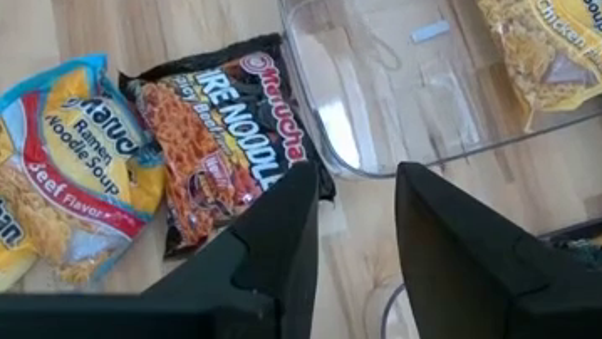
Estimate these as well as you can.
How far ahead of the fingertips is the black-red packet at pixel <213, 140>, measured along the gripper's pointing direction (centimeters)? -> Roughly 22.4 cm ahead of the tips.
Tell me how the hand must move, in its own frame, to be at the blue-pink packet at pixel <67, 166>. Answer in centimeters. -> The hand-frame displacement from the fingertips to the blue-pink packet at pixel <67, 166> is 16.1 cm left, 10.5 cm down and 20.4 cm forward.
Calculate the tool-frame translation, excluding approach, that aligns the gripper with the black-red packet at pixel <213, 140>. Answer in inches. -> To line the gripper up with the black-red packet at pixel <213, 140> in its own frame, it should move 2.9 in left and 3.8 in down.
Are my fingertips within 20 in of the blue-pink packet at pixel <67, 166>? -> Yes.
